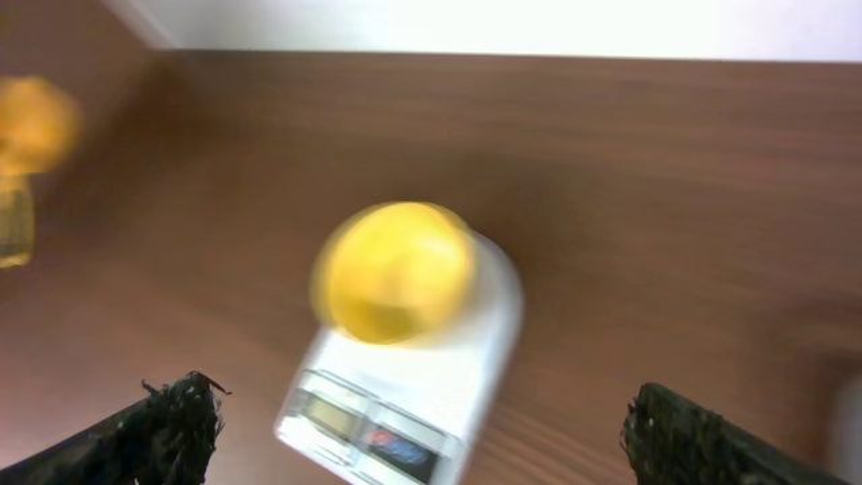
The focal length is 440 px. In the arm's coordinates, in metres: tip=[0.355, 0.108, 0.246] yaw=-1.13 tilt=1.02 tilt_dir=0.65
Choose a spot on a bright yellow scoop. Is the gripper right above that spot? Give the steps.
Bright yellow scoop: pixel (396, 270)
Going straight down, the gripper lands at: (546, 479)
Error right in the image ≈ -0.101 m
Error up in the image ≈ 0.156 m
Image right, in the arm's axes = (cos(yaw), sin(yaw)) = (cos(-1.13), sin(-1.13)) = (0.427, -0.904)
Image up, in the arm's axes = (-sin(yaw), cos(yaw)) = (0.904, 0.427)
Move = error right · image right + error up · image up = -0.101 · (0.427, -0.904) + 0.156 · (0.904, 0.427) = (0.098, 0.158) m
New position = tip + move = (0.355, 0.108) + (0.098, 0.158) = (0.453, 0.266) m
Distance to move = √(0.098² + 0.158²) = 0.186 m
Lined up (within 0.02 m)? 0.186 ≥ 0.02, so no
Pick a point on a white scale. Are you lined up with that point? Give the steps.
White scale: pixel (384, 410)
Going straight down, the gripper lands at: (546, 479)
Error right in the image ≈ -0.116 m
Error up in the image ≈ 0.048 m
Image right, in the arm's axes = (cos(yaw), sin(yaw)) = (cos(-1.13), sin(-1.13)) = (0.427, -0.904)
Image up, in the arm's axes = (-sin(yaw), cos(yaw)) = (0.904, 0.427)
Move = error right · image right + error up · image up = -0.116 · (0.427, -0.904) + 0.048 · (0.904, 0.427) = (-0.006, 0.125) m
New position = tip + move = (0.355, 0.108) + (-0.006, 0.125) = (0.349, 0.233) m
Distance to move = √((-0.006)² + 0.125²) = 0.125 m
Lined up (within 0.02 m)? 0.125 ≥ 0.02, so no
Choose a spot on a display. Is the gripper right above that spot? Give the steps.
Display: pixel (340, 422)
Going straight down, the gripper lands at: (546, 479)
Error right in the image ≈ -0.155 m
Error up in the image ≈ 0.041 m
Image right, in the arm's axes = (cos(yaw), sin(yaw)) = (cos(-1.13), sin(-1.13)) = (0.427, -0.904)
Image up, in the arm's axes = (-sin(yaw), cos(yaw)) = (0.904, 0.427)
Move = error right · image right + error up · image up = -0.155 · (0.427, -0.904) + 0.041 · (0.904, 0.427) = (-0.029, 0.158) m
New position = tip + move = (0.355, 0.108) + (-0.029, 0.158) = (0.326, 0.266) m
Distance to move = √((-0.029)² + 0.158²) = 0.161 m
Lined up (within 0.02 m)? 0.161 ≥ 0.02, so no
